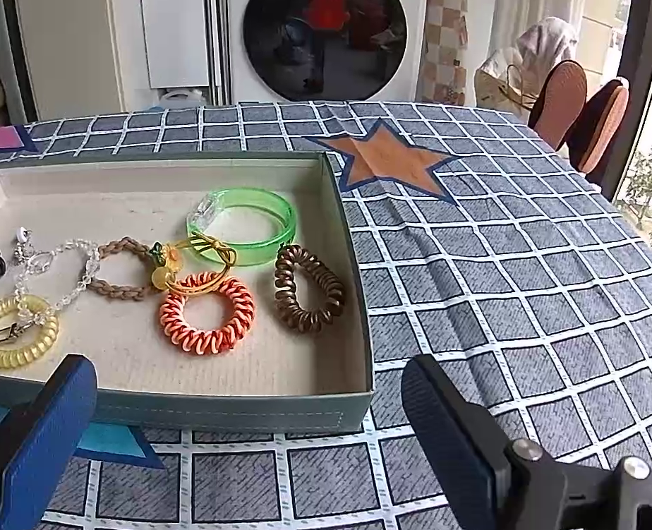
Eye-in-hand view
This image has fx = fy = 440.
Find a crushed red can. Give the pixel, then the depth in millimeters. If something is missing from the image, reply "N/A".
N/A
Quick one: depth of the shallow grey-green box at (x=231, y=409) in millimeters? If something is missing from the image, reply "N/A".
Approx. 169 mm
how far is point (x=202, y=37) from point (x=466, y=236) in real life
[millimeters]
Approx. 1164 mm
